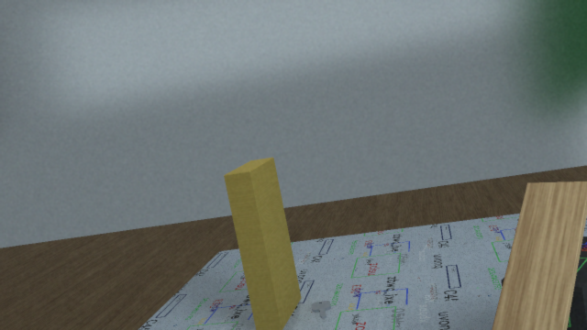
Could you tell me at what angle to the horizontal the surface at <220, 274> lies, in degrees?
0 deg.
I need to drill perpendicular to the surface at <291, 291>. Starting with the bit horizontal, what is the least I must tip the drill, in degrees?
0 deg.
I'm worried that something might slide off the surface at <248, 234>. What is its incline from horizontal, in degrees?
90 deg.
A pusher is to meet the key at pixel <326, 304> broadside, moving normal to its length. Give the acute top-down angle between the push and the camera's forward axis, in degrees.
89 deg.
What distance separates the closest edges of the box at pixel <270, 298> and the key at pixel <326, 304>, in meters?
0.021 metres.
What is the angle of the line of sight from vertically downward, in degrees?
82 deg.
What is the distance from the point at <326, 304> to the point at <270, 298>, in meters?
0.082 metres.
